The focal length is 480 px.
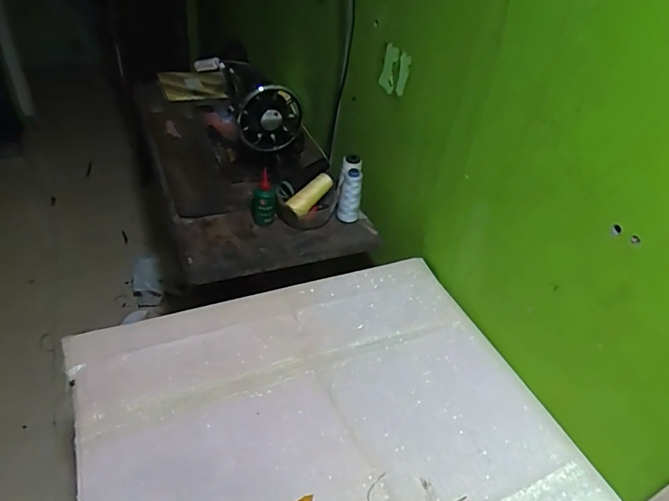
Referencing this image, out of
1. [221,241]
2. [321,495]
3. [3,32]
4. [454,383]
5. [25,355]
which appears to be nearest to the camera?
[321,495]

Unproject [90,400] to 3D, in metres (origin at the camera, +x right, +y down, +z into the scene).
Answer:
(-0.325, 0.200, 0.636)

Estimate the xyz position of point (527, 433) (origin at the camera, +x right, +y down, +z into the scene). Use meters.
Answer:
(0.265, 0.251, 0.656)

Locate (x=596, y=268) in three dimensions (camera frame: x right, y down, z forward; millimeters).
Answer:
(313, 22, 570)

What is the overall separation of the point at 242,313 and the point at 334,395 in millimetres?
198

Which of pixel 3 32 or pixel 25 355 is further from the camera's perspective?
pixel 3 32

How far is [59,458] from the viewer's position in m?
1.289

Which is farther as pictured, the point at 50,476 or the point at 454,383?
the point at 50,476

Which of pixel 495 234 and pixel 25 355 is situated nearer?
pixel 495 234

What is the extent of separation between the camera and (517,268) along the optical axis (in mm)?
715

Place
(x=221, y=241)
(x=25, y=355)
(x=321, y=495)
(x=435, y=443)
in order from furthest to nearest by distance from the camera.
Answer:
(x=25, y=355), (x=221, y=241), (x=435, y=443), (x=321, y=495)

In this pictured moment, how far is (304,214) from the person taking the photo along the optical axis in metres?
0.932

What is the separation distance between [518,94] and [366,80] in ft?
1.366

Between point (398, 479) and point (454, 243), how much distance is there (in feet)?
1.369

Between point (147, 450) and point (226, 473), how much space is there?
10.4cm

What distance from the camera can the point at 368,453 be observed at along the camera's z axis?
2.009 ft

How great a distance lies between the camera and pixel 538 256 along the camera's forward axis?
66.4cm

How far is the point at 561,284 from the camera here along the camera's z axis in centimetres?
63.2

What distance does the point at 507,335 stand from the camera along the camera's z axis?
0.762 metres

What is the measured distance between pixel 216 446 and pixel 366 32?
754 millimetres

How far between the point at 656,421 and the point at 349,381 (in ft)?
1.225

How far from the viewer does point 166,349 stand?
70.8 cm

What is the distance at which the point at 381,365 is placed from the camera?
0.722 meters
